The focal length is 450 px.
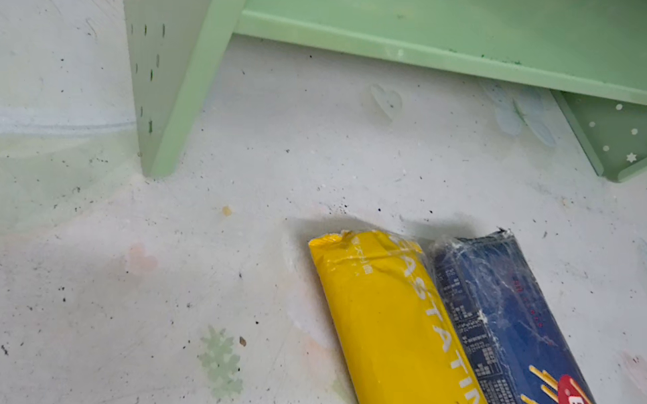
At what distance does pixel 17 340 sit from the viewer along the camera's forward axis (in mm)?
186

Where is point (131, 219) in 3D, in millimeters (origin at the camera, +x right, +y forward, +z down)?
(-106, 237, 9)

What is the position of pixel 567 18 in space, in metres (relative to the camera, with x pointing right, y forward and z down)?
(0.163, 0.328, -0.117)

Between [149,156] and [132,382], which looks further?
[149,156]

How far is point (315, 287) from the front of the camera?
28.0cm

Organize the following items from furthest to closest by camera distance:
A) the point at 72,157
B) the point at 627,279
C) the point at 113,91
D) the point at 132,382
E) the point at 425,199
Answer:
the point at 627,279, the point at 425,199, the point at 113,91, the point at 72,157, the point at 132,382

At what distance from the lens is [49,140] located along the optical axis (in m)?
0.231

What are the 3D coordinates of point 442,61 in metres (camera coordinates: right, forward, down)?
(0.056, 0.228, -0.064)

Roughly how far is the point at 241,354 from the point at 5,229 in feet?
0.431

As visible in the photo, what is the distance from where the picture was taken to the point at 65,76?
0.253 metres

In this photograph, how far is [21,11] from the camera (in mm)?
256

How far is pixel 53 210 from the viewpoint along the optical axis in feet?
0.713

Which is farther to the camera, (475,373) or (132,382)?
(475,373)

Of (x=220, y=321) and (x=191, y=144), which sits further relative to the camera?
(x=191, y=144)

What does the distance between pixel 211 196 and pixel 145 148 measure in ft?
0.156

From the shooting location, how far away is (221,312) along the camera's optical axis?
0.793 feet

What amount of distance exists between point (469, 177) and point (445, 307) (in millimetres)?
139

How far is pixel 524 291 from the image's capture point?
0.314 metres

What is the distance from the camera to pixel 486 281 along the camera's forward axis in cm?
30.5

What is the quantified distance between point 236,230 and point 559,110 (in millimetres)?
455

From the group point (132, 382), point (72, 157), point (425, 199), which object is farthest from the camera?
point (425, 199)

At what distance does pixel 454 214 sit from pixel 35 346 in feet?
1.003

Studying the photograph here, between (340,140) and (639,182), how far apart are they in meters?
0.427
